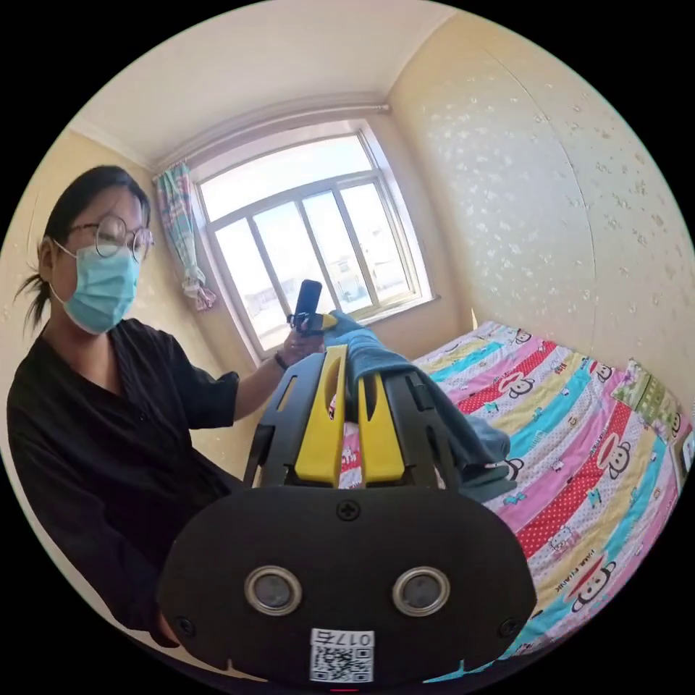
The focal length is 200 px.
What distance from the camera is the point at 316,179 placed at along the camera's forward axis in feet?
4.905

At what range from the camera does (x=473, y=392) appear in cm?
98.4

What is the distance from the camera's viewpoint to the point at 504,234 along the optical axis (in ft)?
3.372

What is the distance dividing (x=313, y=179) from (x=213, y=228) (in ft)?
3.425

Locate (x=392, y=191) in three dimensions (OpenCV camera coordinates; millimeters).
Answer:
(435, -1598, 1590)

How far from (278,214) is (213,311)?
1.076m

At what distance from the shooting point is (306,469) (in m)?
0.060

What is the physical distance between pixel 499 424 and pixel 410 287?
1.660 meters

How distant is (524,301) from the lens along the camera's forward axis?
1.113 metres

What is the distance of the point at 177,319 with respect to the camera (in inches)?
50.38

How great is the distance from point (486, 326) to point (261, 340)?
206.1 cm

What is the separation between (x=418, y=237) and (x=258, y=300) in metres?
1.622

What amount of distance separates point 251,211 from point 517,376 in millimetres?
2441

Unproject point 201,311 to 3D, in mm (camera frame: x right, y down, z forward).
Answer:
(-1285, -373, 1490)

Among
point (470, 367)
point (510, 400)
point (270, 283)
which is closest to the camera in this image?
point (510, 400)

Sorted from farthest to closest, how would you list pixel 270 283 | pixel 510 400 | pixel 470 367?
1. pixel 270 283
2. pixel 470 367
3. pixel 510 400

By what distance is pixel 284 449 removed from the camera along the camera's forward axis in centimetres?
6.5

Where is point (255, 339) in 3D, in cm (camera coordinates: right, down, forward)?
(-87.4, -13.5, 181.0)

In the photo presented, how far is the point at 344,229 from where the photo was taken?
173.6 centimetres

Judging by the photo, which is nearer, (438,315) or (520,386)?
(520,386)

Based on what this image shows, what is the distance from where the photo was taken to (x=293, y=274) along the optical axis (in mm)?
1770

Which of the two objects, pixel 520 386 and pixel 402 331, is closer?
pixel 520 386
